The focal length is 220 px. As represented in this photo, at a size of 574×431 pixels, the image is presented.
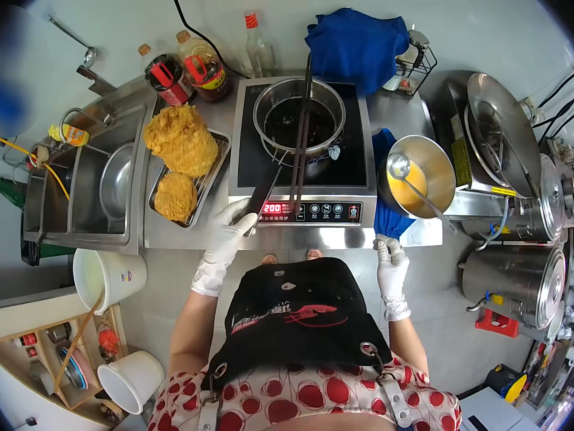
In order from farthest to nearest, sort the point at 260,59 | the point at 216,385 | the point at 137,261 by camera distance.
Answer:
the point at 137,261 > the point at 260,59 > the point at 216,385

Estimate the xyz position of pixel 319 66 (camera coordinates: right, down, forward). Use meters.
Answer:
(0.089, -0.411, 0.502)

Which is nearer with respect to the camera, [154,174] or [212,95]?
[212,95]

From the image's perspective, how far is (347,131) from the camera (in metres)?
0.59

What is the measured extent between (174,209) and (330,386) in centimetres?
57.6

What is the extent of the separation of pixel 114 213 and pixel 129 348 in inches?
61.05

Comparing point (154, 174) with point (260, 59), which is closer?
point (260, 59)

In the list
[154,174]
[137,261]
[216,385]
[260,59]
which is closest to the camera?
[216,385]

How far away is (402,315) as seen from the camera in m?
0.36

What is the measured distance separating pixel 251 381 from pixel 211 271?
20.0cm

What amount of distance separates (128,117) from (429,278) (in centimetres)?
197.9

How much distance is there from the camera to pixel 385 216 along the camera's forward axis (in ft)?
1.89

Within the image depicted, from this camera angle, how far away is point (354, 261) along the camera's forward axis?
1254 mm

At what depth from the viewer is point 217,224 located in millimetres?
361

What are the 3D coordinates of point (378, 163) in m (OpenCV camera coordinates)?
(0.256, -0.148, 0.570)

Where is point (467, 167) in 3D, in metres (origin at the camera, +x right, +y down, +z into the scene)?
(0.589, -0.166, 0.531)

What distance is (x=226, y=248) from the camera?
0.36m

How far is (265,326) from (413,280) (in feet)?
4.71

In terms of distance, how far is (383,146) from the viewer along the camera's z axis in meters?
0.58

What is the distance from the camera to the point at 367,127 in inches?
19.78

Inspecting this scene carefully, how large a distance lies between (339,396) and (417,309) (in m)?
1.52

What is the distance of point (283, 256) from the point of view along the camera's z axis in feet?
4.41
